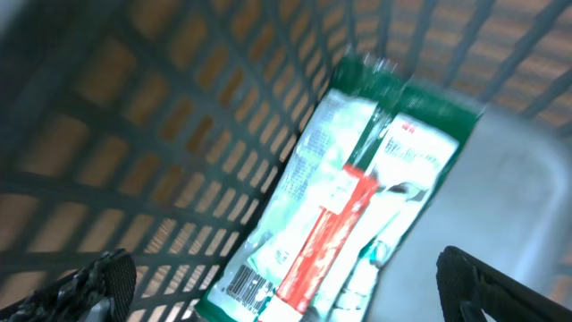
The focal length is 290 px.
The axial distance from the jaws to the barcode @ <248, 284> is 4.7 in.
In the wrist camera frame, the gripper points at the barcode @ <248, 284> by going down.
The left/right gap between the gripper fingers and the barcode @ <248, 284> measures 1.3 in to the left.
